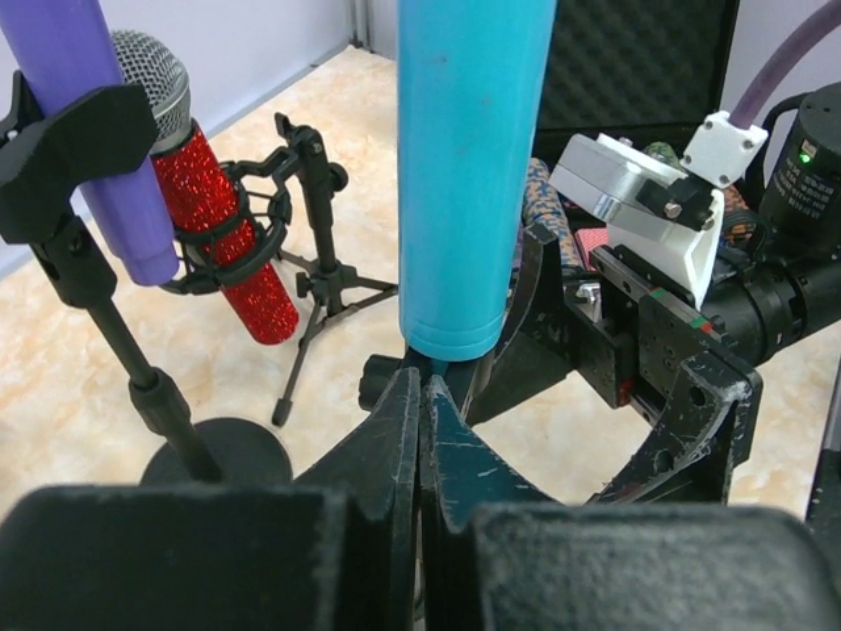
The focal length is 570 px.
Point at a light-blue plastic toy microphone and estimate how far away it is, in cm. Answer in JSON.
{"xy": [475, 42], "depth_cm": 11.4}
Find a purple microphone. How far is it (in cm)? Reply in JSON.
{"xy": [57, 32], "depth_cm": 19.5}
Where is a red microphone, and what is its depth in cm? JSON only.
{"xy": [200, 196], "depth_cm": 31.1}
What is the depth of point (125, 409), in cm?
46.2
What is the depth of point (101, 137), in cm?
21.9
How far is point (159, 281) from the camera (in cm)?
28.4
